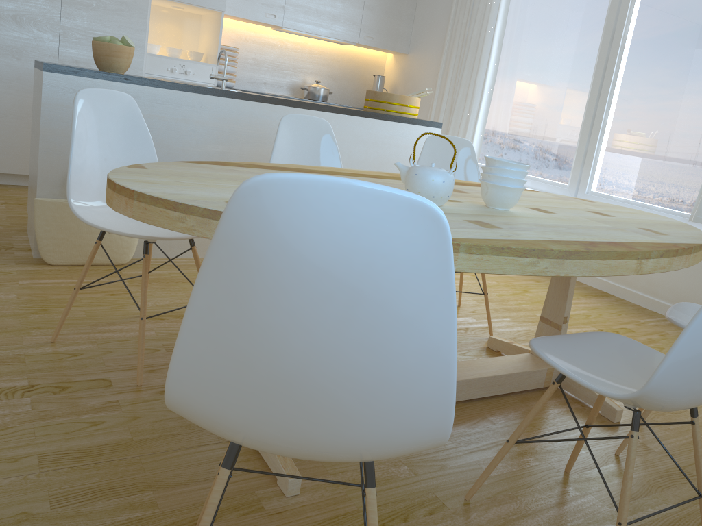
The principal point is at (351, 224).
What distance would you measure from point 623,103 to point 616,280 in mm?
1215

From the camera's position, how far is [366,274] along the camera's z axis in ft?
2.46

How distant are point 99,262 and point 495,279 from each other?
7.94 ft

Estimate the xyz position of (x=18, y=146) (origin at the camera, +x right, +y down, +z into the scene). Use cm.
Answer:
(-243, -57, 444)

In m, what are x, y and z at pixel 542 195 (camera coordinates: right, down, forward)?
(0.82, -0.13, 2.60)

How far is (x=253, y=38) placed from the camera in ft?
18.7

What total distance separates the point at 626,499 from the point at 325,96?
5053 mm

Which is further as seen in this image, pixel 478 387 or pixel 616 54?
pixel 616 54

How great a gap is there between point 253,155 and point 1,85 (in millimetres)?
2174

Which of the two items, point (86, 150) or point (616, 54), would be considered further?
point (616, 54)

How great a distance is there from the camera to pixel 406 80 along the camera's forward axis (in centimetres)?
616

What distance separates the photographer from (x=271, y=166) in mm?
2130

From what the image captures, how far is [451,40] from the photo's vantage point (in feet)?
18.0

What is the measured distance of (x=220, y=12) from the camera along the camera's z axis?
16.3ft

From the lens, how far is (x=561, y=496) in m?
1.71

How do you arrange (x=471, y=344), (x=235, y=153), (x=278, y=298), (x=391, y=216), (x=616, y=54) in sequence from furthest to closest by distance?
(x=616, y=54)
(x=235, y=153)
(x=471, y=344)
(x=278, y=298)
(x=391, y=216)

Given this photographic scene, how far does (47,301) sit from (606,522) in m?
2.19

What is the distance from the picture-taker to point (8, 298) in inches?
97.5

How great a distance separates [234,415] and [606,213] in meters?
1.87

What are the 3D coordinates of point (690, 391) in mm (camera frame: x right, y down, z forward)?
(692, 341, 1239)

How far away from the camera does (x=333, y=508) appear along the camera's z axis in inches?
59.5

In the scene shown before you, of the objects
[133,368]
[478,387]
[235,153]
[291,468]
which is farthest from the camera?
[235,153]
